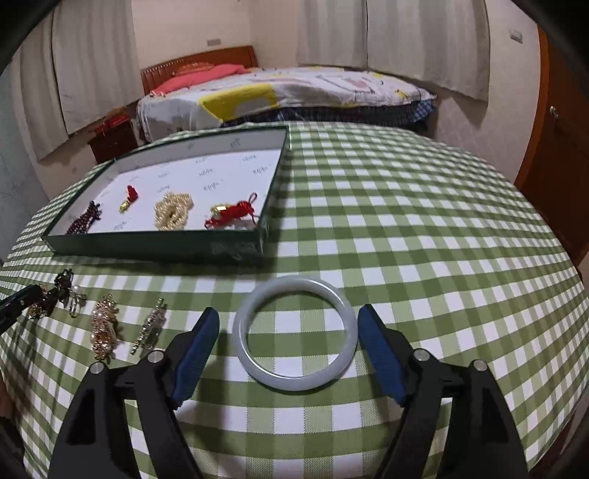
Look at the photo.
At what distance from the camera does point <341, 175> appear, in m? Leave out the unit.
0.232
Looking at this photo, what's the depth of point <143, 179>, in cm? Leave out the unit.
27.6
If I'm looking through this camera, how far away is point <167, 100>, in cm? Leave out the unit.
62.9
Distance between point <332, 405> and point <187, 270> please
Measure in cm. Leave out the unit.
13.2
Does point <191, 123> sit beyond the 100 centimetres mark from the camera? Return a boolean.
false
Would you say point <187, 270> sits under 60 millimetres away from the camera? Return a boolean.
false
